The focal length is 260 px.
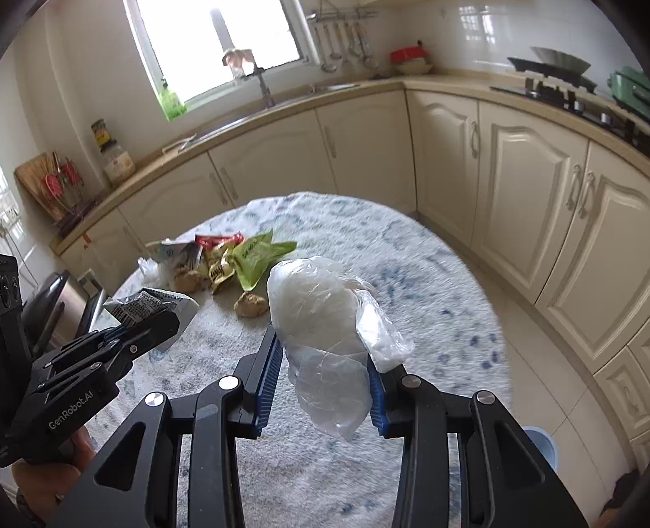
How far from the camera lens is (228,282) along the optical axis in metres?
0.28

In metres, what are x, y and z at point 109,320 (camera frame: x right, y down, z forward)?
(-0.346, 0.090, 0.294)

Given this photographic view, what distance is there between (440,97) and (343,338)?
0.98 metres

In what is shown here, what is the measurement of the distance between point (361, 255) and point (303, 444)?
0.18 meters

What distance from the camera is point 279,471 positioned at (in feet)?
0.41

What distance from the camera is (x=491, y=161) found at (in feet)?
2.21

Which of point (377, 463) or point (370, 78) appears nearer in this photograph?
point (377, 463)

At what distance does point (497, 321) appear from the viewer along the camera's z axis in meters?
0.17

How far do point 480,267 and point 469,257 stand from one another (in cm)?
7.9

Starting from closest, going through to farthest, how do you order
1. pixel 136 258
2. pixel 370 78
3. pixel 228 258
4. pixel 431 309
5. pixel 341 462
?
1. pixel 341 462
2. pixel 431 309
3. pixel 228 258
4. pixel 136 258
5. pixel 370 78

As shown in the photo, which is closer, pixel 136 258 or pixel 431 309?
pixel 431 309

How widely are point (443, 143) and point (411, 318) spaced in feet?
3.04

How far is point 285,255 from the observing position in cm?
28.7

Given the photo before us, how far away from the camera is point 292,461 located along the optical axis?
13.1 cm

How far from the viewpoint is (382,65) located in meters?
1.20

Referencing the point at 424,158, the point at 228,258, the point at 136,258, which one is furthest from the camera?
the point at 424,158

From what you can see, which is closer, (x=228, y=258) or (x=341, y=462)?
(x=341, y=462)

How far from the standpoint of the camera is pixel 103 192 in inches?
34.80

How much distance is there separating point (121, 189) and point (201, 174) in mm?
396

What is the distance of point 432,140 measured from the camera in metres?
0.90

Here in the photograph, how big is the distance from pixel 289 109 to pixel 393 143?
482mm

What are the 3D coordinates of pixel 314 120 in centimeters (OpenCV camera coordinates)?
(-3.6, -53.0, 83.6)

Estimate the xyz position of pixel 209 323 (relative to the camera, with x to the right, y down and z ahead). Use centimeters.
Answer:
(-11.9, 6.2, 24.0)
